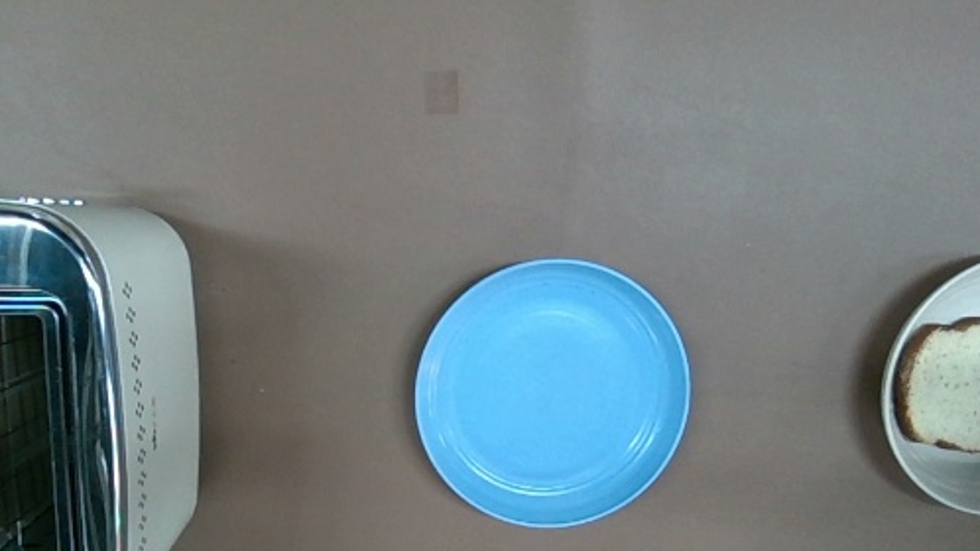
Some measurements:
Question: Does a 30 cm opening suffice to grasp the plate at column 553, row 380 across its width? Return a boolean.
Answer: True

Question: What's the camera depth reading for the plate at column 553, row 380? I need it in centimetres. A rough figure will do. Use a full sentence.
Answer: The plate at column 553, row 380 has a depth from the camera of 56 cm.

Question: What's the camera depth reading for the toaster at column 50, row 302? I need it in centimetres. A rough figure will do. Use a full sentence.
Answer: The depth of the toaster at column 50, row 302 is 37 cm.

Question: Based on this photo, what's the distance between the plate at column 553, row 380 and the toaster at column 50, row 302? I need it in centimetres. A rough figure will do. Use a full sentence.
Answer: The real-world distance between the plate at column 553, row 380 and the toaster at column 50, row 302 is approximately 35 cm.

